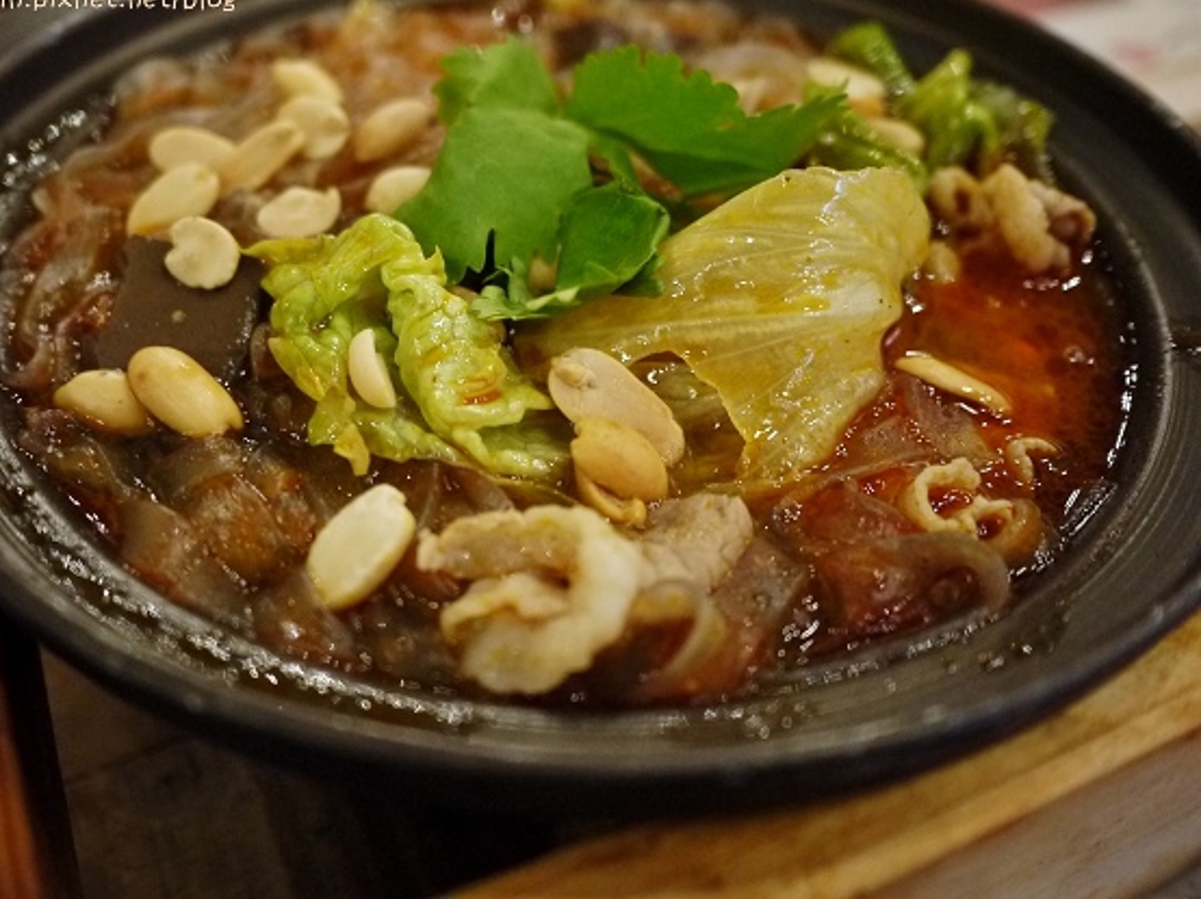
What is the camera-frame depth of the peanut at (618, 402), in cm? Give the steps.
Edge pixels: (548, 375), (683, 432)
Real span across the line of sight ~ 1.7 cm
Apparent span = sqrt((683 - 548)**2 + (432 - 375)**2) = 147 px
Focal length ~ 1120 px
Depth = focal length * real span / apparent span = 1120 * 1.7 / 147 = 13.0 cm
